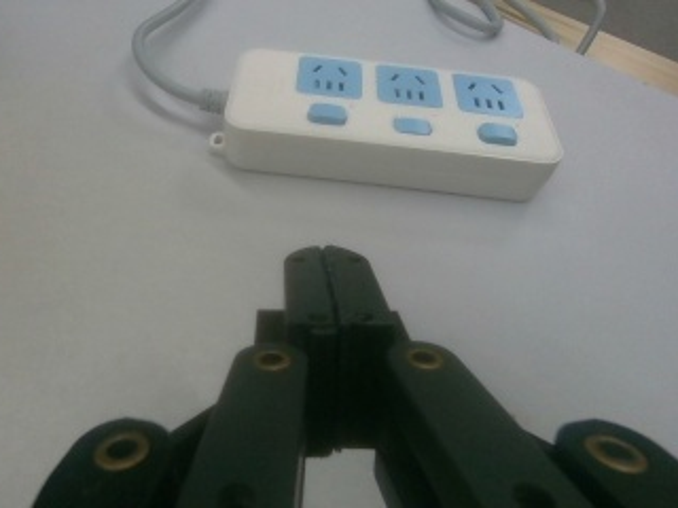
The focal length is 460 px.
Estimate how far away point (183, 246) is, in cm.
21.1
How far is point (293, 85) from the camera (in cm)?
23.8
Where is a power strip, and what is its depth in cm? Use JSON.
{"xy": [388, 121], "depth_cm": 22.6}
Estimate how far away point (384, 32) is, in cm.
33.0
